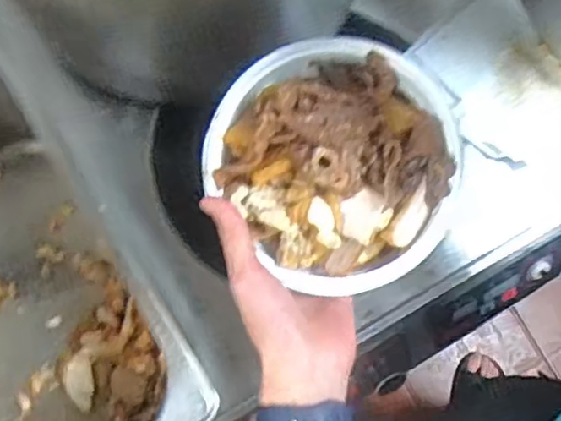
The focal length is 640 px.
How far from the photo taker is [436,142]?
429mm

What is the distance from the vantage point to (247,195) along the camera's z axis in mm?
430

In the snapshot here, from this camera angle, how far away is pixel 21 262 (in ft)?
1.901

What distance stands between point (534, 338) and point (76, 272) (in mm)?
1137

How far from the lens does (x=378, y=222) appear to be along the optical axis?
16.17 inches

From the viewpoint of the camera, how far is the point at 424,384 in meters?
1.348

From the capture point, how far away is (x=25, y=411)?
0.550m

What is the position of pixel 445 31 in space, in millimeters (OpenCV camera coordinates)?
(159, -173, 605)

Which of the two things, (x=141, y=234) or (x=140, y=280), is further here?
(x=141, y=234)

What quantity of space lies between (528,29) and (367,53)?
9.08 inches

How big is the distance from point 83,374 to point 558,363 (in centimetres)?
117.4

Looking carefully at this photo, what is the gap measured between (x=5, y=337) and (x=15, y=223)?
0.322 feet

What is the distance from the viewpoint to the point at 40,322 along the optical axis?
0.567 meters

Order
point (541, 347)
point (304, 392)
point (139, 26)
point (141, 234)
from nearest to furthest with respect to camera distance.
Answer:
point (304, 392), point (139, 26), point (141, 234), point (541, 347)

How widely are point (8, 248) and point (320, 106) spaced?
1.086ft

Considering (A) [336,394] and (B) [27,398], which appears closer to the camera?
(A) [336,394]

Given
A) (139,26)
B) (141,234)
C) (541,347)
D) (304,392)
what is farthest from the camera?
(541,347)

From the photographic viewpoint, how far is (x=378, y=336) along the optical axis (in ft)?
1.887

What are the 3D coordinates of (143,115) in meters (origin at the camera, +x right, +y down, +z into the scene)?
(-0.125, -0.088, 0.606)

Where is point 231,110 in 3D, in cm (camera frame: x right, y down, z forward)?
(-3.3, -6.8, 44.1)

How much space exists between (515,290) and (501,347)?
2.793ft

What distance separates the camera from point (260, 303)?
0.405m

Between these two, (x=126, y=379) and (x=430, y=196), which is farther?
(x=126, y=379)
